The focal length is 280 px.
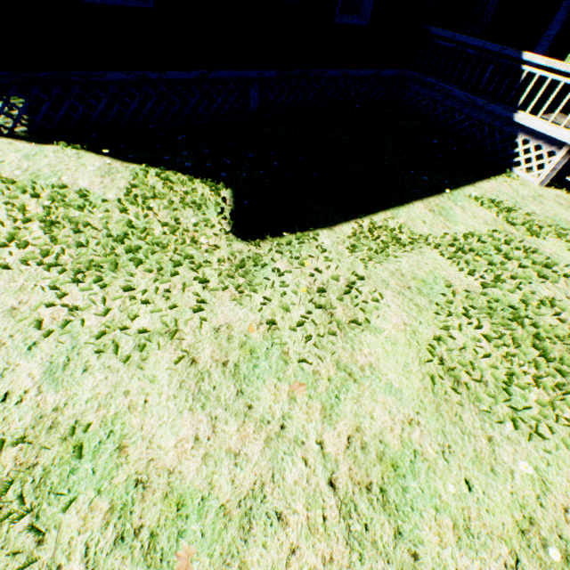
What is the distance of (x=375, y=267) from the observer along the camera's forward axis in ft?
13.4

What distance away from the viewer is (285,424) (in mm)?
2377

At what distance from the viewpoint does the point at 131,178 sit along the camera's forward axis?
451 cm

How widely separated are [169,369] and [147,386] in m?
0.21

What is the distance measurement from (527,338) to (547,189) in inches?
221

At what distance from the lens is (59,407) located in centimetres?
226

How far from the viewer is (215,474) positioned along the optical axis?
2098mm

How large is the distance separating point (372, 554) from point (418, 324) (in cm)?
209

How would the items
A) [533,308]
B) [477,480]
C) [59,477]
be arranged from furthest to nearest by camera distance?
[533,308] → [477,480] → [59,477]

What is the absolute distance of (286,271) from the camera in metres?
3.47

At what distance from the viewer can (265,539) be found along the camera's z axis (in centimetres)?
190

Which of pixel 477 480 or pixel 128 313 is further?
pixel 128 313

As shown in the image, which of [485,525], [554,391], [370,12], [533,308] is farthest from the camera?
[370,12]

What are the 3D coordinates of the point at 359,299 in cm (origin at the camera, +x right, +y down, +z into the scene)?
(92, 18, 352)

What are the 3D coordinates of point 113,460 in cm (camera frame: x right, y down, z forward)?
(-125, 128, 208)

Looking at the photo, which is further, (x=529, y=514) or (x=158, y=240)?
(x=158, y=240)

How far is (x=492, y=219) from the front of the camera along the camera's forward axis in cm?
535

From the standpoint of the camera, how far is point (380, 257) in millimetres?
4230

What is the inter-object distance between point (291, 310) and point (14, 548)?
8.47ft

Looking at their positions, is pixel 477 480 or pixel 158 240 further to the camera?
pixel 158 240

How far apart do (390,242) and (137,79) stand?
564cm

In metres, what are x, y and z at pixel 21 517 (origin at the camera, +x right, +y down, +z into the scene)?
(-1.67, 1.47, 1.81)

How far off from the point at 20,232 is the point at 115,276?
4.44ft
